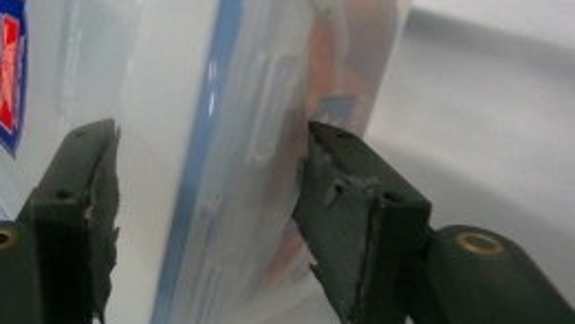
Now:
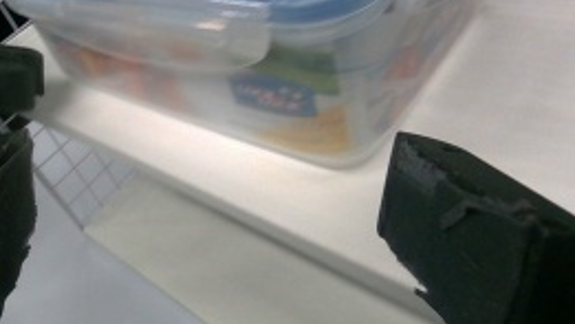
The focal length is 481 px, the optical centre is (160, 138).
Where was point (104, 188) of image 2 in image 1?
out of view
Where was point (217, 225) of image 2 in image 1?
out of view
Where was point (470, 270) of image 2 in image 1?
on the gripper
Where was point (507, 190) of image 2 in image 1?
on the gripper
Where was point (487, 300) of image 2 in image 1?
on the gripper
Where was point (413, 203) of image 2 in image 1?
on the gripper
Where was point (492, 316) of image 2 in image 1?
on the gripper
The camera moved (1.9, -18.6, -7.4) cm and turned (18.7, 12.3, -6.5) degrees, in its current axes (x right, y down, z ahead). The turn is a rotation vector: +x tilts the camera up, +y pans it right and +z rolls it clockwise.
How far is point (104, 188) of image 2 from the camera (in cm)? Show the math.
Match in image 1: out of view, so can't triangulate
Depth by eye: about 50.2 cm
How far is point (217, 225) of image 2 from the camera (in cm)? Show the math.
Match in image 1: out of view, so can't triangulate
Depth by eye: about 39.8 cm
